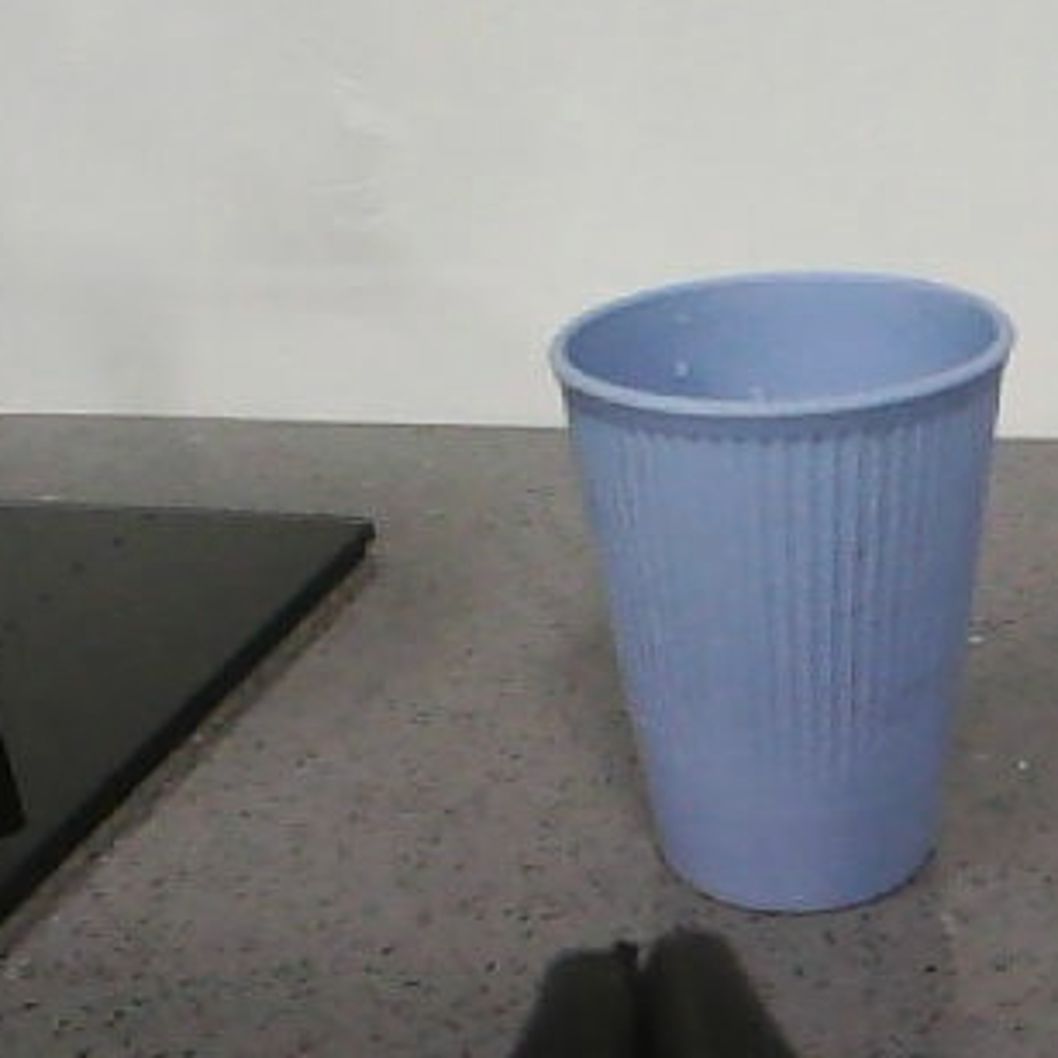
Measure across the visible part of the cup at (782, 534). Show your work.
True span ≈ 12.2 cm
Edge pixels: (782, 273), (782, 908)
Span in the image = 908 - 273 = 635 px
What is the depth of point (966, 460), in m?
0.28
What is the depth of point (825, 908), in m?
0.32
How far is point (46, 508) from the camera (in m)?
0.52
